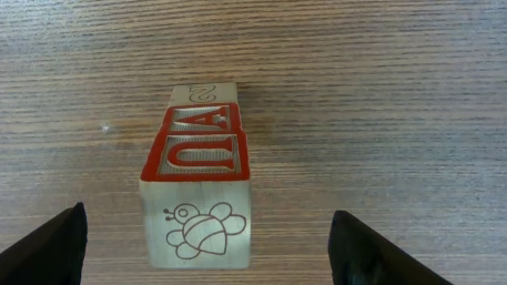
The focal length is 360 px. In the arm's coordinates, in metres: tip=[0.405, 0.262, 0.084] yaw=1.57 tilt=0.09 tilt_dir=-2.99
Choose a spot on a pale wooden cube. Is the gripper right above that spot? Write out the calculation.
Pale wooden cube: at (195, 189)
Spot straight below the gripper: (208, 213)
Offset right in the image ≈ -0.004 m
Offset up in the image ≈ 0.008 m
Image right, in the arm's axes = (cos(yaw), sin(yaw)) = (cos(1.57), sin(1.57)) = (0.001, 1.000)
Image up, in the arm's axes = (-sin(yaw), cos(yaw)) = (-1.000, 0.001)
Move = offset right × image right + offset up × image up = -0.004 × (0.001, 1.000) + 0.008 × (-1.000, 0.001) = (-0.008, -0.004) m
New position = tip + move = (0.405, 0.262) + (-0.008, -0.004) = (0.397, 0.258) m
Length of the move = √((-0.008)² + (-0.004)²) = 0.009 m
Lined up (within 0.02 m)? 0.009 < 0.02, so yes
